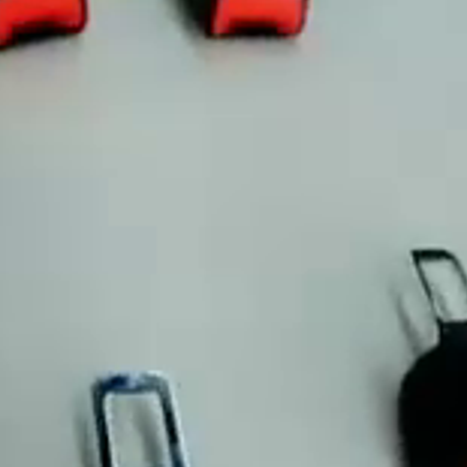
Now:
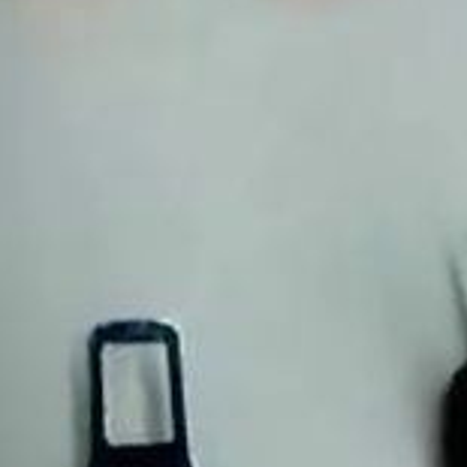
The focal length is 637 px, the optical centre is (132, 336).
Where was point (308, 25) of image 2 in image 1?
[248, 91]
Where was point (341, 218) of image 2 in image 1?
[291, 256]
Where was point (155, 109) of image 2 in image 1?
[122, 173]
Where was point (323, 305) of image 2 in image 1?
[284, 329]
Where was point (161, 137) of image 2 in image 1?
[130, 196]
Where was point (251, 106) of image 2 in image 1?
[205, 166]
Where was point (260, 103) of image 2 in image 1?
[212, 163]
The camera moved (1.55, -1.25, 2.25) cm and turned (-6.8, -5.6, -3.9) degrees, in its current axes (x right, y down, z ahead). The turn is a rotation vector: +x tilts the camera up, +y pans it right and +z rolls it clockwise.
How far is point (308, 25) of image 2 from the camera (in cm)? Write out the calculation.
Match in image 1: (248, 91)
Lens distortion: too large to triangulate
Depth: about 21.0 cm
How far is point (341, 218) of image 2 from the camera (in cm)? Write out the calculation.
Match in image 1: (291, 256)
Lens distortion: too large to triangulate
Depth: about 17.4 cm
